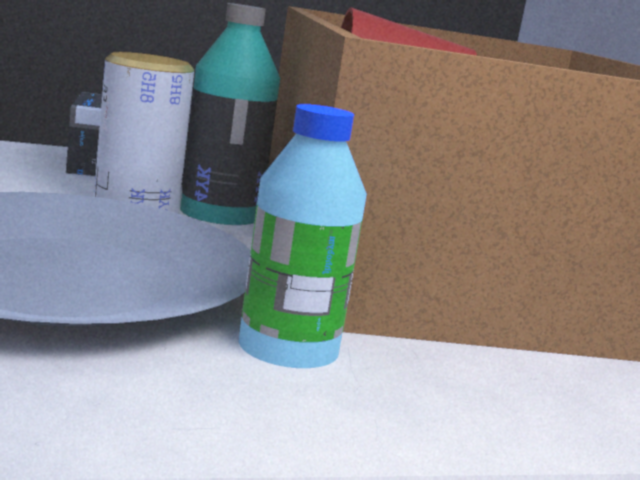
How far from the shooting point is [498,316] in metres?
0.532

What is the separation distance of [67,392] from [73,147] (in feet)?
1.374

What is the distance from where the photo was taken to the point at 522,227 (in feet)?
1.695

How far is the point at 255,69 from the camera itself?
0.679 metres

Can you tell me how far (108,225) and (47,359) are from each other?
201 millimetres

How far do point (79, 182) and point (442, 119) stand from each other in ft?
1.273

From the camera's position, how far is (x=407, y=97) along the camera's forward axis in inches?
19.15

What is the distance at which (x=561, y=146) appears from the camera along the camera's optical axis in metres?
0.505

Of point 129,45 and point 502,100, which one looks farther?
point 129,45

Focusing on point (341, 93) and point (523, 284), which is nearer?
point (341, 93)

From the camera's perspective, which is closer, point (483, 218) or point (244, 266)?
point (483, 218)

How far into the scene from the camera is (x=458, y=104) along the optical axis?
1.610 ft

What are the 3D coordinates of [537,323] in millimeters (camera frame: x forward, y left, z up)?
(536, -133, -51)

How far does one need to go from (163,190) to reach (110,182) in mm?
40

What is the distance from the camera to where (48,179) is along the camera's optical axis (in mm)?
757

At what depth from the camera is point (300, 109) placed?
1.467 ft

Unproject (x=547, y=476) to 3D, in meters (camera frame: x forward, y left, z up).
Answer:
(0.397, -0.103, -0.107)
